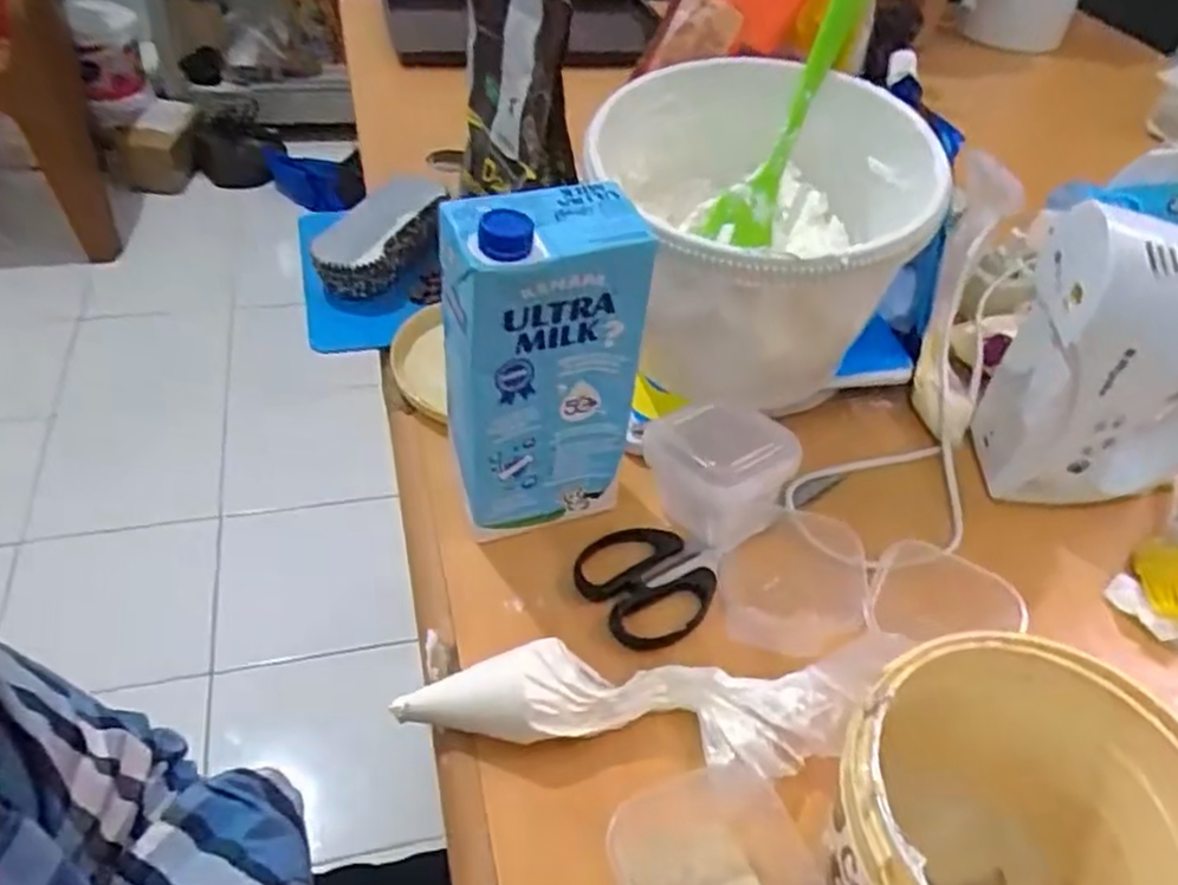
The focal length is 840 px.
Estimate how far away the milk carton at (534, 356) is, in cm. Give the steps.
Edges: (543, 188), (561, 518)
True size ≈ 17.9 cm
Apparent size = √((561 - 543)² + (518 - 188)²) = 330 px
Distance from the camera = focal length × true size / apparent size = 840 × 17.9 / 330 = 45.6 cm
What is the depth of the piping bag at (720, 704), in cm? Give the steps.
Edges: (389, 708), (863, 698)
True size ≈ 23.4 cm
Apparent size = √((863 - 389)² + (708 - 698)²) = 474 px
Distance from the camera = focal length × true size / apparent size = 840 × 23.4 / 474 = 41.5 cm
